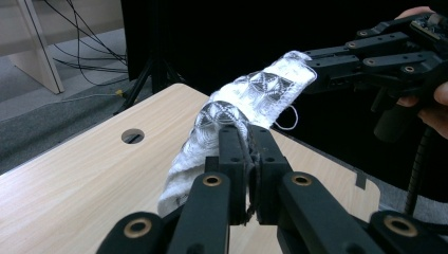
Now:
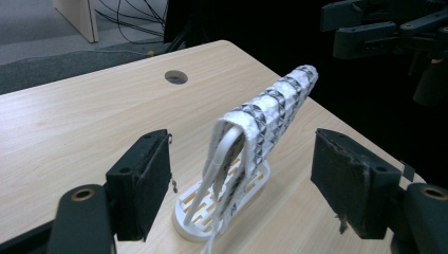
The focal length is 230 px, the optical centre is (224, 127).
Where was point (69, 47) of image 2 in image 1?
[34, 102]
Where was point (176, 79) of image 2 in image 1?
[136, 135]
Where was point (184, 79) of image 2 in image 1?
[141, 135]
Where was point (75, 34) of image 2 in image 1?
[39, 88]
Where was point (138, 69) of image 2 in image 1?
[95, 136]
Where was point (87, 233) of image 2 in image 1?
on the gripper
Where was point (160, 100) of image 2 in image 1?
[118, 165]
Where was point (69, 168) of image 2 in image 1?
out of view
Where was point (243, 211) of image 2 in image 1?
out of view
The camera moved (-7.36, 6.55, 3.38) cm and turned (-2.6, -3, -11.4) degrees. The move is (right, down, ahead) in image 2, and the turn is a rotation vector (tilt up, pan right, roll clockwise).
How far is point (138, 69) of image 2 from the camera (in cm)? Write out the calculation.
In image 1: (95, 136)
Lens distortion: small
With the camera's turn undone = (95, 136) rotated by (2.6, 3, 11.4) degrees = (112, 102)
Parallax in y = 102 - 69 = 33 px
Pixels from centre = 102 - 127 = -25 px
Depth = (focal length * move down - pixels from centre * move ahead) / parallax = (230 * 6.55 - (-25) * 3.38) / 33 = (1506.5 - (-84.5)) / 33 = 1591 / 33 = 48.2 cm
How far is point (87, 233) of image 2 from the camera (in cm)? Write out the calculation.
In image 1: it moves with the camera, so can't triangulate
Estimated depth: about 5.1 cm
